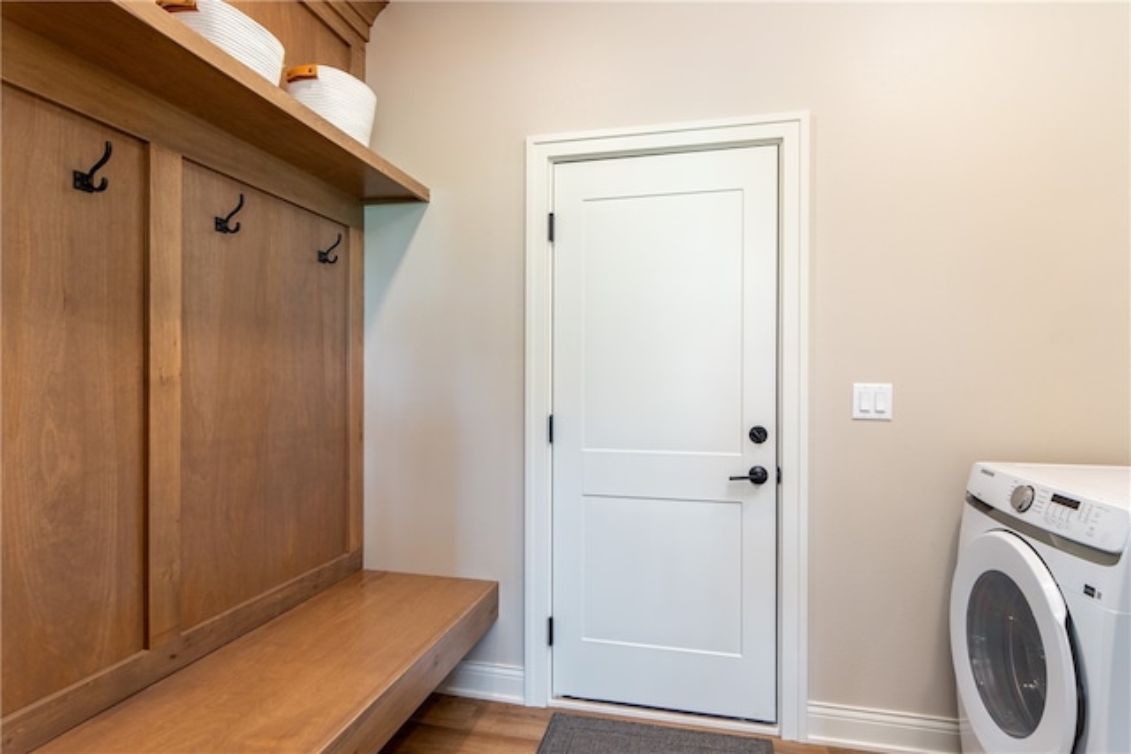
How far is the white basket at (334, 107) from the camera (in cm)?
169.6
